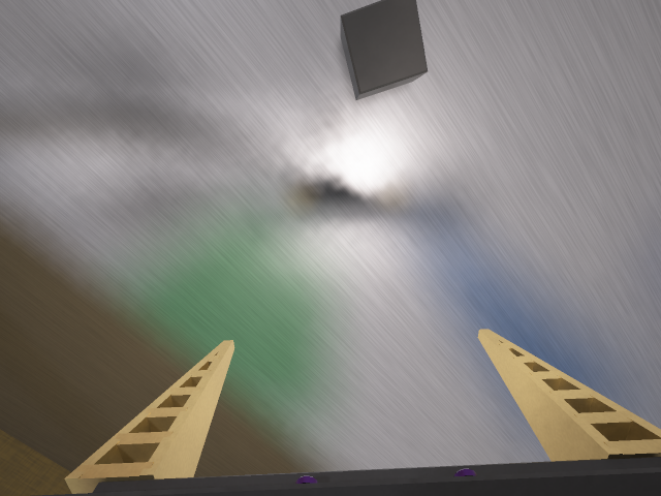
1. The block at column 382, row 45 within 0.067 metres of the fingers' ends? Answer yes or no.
No.
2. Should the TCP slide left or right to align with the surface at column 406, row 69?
From what I can see, right.
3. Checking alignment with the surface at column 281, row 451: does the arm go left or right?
Left!
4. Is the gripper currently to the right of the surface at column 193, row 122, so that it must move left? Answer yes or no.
Yes.
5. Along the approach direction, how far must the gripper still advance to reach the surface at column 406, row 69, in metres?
0.079 metres from the fingertips.
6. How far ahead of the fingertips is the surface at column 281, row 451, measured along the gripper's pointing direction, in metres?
The surface at column 281, row 451 is 0.125 metres ahead.
